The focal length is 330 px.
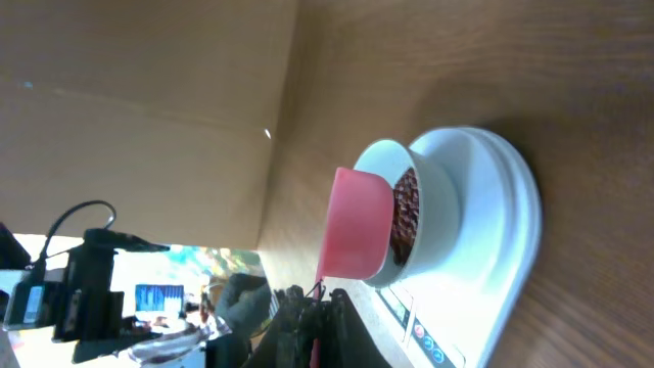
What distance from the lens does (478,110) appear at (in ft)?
0.96

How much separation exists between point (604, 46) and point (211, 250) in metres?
2.92

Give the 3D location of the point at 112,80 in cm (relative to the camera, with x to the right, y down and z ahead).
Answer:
(-55.7, -27.2, 86.6)

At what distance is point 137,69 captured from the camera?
876 millimetres

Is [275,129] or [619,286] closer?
[619,286]

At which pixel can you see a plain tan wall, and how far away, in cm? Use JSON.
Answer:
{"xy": [134, 122], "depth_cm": 91.0}

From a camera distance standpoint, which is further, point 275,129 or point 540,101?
point 275,129

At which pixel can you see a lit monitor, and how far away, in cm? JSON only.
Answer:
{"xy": [158, 300], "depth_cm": 245.1}

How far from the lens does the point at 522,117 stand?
25.2cm

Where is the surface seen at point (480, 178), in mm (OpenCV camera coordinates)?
(110, -4, 233)

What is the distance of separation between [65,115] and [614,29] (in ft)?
3.53

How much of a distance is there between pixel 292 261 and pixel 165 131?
1.763ft

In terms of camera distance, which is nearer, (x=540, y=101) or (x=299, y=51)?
(x=540, y=101)

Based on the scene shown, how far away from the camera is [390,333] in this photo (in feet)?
1.24

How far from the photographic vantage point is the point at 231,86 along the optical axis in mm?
962

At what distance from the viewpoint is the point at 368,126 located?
482mm

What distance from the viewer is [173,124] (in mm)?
942

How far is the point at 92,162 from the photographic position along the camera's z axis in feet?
2.96

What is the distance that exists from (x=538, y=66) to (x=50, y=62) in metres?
1.04
